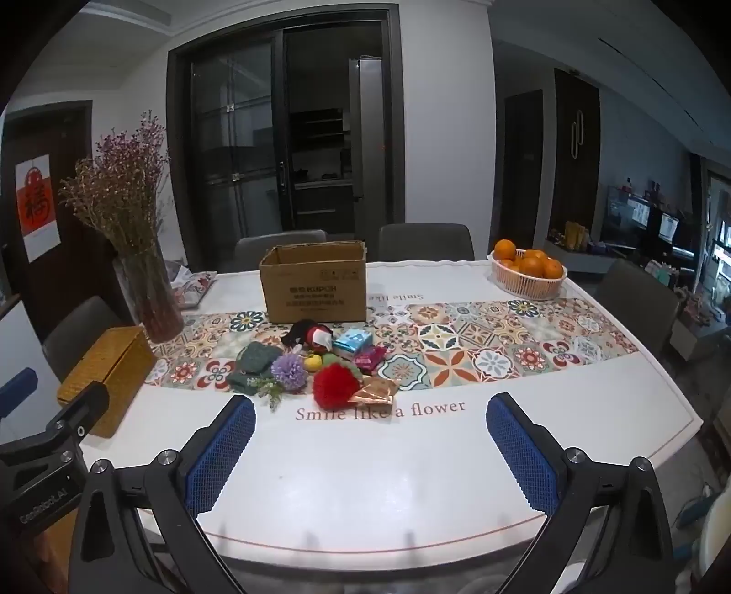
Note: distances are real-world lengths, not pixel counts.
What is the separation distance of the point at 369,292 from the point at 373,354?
0.972 feet

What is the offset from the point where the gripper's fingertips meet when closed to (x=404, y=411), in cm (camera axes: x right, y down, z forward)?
(5.3, 11.6, 29.9)

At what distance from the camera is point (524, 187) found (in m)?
2.637

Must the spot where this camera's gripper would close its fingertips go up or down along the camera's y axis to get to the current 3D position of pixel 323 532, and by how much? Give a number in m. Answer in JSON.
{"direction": "down", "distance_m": 0.225}

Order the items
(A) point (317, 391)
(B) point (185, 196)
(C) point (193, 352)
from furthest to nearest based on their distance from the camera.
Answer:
(B) point (185, 196) → (C) point (193, 352) → (A) point (317, 391)

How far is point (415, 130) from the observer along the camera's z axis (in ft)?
4.511

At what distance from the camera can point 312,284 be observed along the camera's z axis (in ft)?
1.935

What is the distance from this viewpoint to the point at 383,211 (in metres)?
1.861

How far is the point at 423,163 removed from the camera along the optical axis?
1485mm

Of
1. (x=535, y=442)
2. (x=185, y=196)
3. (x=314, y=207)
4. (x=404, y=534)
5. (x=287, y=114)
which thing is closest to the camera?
(x=535, y=442)

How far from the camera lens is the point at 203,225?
1722 millimetres

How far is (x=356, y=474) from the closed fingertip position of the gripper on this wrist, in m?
0.272

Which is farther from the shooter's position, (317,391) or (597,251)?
(597,251)

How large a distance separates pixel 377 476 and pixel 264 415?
20.9 cm

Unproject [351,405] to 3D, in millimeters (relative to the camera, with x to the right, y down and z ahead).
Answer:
(-30, 148, 440)

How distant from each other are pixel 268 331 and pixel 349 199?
3135 mm

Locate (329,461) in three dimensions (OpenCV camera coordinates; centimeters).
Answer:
(-5.7, 20.4, 35.3)

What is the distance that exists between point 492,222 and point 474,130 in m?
0.631

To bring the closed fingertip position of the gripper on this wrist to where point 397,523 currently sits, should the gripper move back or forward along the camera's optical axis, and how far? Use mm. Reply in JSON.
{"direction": "forward", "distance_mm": 142}

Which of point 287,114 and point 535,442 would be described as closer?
point 535,442

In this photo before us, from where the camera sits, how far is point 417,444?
0.371 metres

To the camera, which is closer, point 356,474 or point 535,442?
point 535,442

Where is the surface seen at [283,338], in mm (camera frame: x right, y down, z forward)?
(-181, 51, 575)

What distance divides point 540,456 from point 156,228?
0.758 metres

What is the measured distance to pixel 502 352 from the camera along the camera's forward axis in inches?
20.97

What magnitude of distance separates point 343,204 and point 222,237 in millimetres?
1971

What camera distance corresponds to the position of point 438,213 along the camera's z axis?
1.653m
